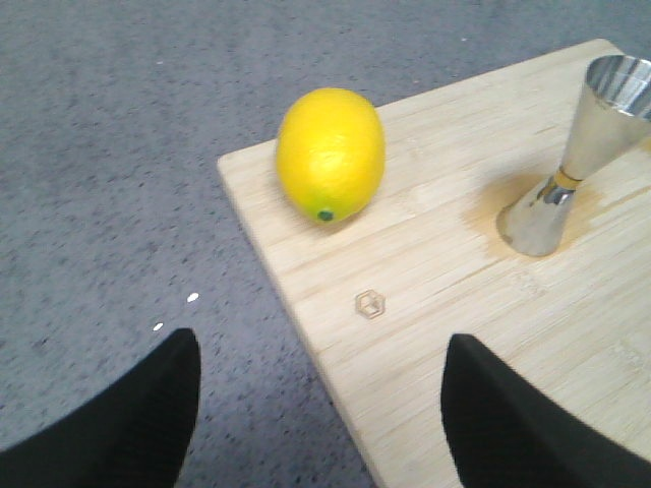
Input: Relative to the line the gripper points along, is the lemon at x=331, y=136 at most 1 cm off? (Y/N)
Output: N
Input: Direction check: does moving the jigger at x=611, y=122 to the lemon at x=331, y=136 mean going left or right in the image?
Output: left
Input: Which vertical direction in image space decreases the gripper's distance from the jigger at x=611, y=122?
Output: up
